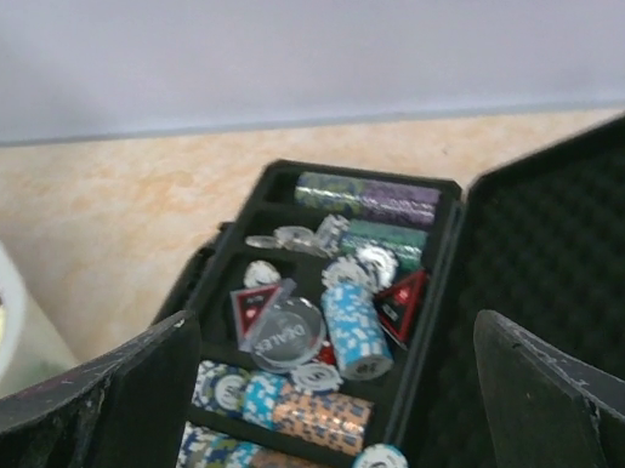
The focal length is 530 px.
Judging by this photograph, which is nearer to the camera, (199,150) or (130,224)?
(130,224)

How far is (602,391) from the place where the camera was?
3.36 inches

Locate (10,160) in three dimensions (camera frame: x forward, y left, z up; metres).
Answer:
(0.777, 0.428, 0.104)

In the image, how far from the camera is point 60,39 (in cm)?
65.9

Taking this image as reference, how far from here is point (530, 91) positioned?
0.604 meters

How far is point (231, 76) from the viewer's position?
2.170ft

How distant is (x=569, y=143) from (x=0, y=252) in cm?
45.4

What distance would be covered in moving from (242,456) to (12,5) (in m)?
0.576

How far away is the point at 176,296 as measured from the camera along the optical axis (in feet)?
1.731

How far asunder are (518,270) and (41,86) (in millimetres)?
658

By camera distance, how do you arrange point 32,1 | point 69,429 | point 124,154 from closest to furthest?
point 69,429 → point 32,1 → point 124,154

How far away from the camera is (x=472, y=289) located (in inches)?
16.23

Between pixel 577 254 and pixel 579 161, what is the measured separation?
8.5cm

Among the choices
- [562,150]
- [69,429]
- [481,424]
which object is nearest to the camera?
[69,429]

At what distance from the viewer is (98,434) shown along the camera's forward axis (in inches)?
3.49

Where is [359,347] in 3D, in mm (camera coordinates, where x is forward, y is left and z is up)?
(379, -35, -83)

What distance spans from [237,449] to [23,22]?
0.568 m

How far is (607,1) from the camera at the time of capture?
50.6 cm

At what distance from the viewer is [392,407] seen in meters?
0.371

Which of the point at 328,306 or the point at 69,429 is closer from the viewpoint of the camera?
the point at 69,429

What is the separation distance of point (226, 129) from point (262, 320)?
0.363m

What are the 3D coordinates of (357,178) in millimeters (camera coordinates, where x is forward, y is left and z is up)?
(509, -44, 53)

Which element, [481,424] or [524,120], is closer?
[481,424]
